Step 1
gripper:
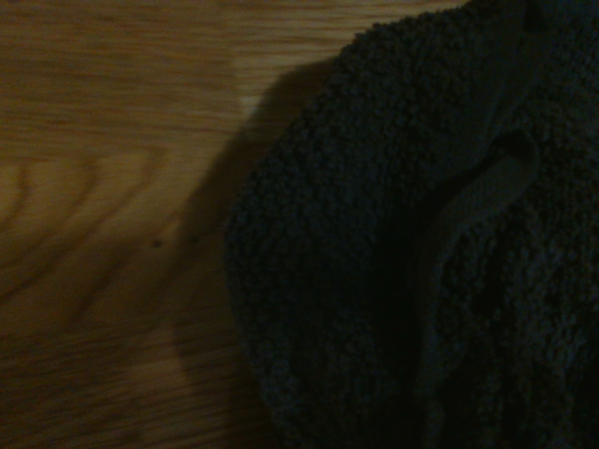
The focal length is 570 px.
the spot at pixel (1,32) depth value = 16.1 cm.
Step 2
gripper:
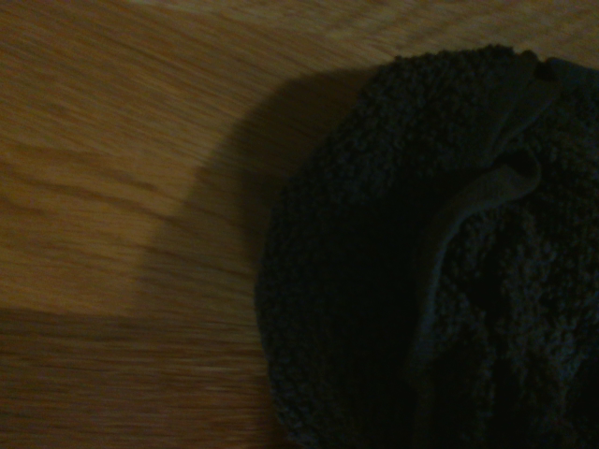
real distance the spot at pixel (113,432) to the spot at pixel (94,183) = 6.9 cm.
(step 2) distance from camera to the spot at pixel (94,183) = 15.5 cm.
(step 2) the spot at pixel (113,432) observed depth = 15.9 cm.
